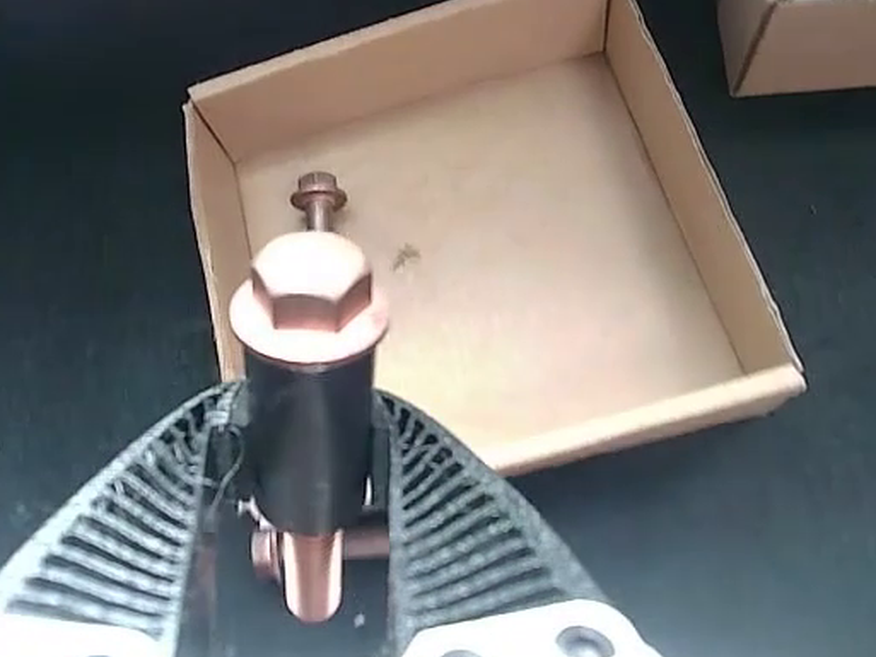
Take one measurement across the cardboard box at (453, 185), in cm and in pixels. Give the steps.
True size ~ 15.4 cm
Edges: (401, 17), (542, 466)
Size in the image = sqrt((542 - 401)**2 + (466 - 17)**2) = 471 px
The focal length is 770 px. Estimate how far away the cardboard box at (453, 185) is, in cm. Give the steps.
Distance from the camera = focal length * true size / size in the image = 770 * 15.4 / 471 = 25.2 cm
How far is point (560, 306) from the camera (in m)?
0.260
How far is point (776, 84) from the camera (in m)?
0.264
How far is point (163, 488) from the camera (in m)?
0.102
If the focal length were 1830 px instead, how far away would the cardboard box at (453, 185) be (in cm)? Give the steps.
Distance from the camera = focal length * true size / size in the image = 1830 * 15.4 / 471 = 59.8 cm
